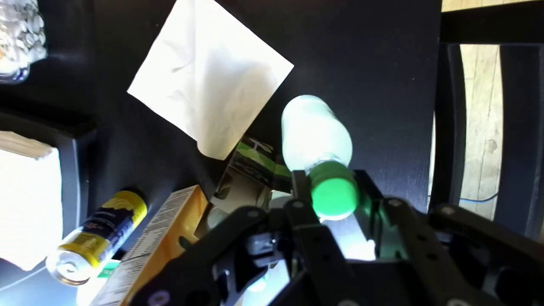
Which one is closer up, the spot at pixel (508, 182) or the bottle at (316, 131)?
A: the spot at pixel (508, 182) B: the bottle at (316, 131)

B: the bottle at (316, 131)

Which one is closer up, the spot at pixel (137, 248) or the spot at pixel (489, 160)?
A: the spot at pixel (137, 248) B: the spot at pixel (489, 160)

A: the spot at pixel (137, 248)

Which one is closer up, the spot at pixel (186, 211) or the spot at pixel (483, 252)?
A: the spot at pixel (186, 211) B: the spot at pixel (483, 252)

B: the spot at pixel (483, 252)

